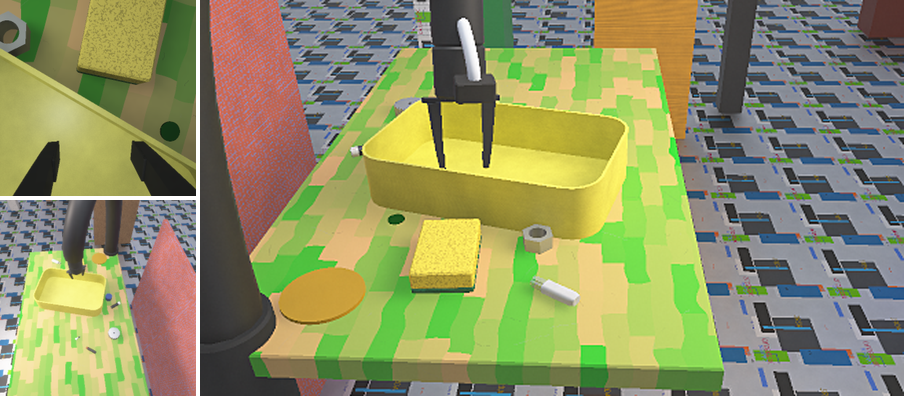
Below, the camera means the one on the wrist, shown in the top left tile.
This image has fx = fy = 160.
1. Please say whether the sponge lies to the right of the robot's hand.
yes
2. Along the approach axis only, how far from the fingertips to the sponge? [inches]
around 2.4 inches
